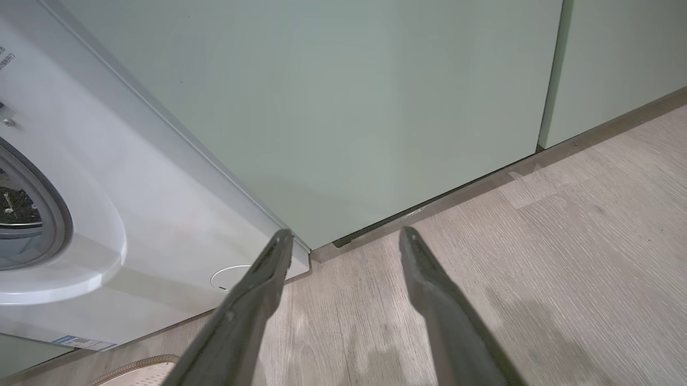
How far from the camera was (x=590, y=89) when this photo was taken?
0.352 metres

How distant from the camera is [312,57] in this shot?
0.243 m

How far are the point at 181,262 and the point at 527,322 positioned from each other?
525 millimetres

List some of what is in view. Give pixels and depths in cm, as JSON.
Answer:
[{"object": "washing machine", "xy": [133, 203], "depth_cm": 30.7}]

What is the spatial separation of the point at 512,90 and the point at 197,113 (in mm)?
366

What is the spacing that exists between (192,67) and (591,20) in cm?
42.2

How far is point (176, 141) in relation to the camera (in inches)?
10.94

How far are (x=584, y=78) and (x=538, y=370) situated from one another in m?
0.389

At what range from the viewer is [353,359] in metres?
0.417

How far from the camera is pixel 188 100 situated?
0.244 meters

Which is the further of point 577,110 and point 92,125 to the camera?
point 577,110

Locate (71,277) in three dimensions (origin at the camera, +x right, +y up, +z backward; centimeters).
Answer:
(-44.9, -14.1, -40.6)

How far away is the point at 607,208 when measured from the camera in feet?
1.351

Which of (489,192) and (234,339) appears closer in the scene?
(234,339)

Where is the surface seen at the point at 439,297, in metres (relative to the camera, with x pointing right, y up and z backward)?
(0.028, -0.031, -0.077)

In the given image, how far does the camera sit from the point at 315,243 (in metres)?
0.460

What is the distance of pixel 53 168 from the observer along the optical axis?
270mm

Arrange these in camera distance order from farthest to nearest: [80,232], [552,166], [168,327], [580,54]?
[168,327] → [552,166] → [80,232] → [580,54]
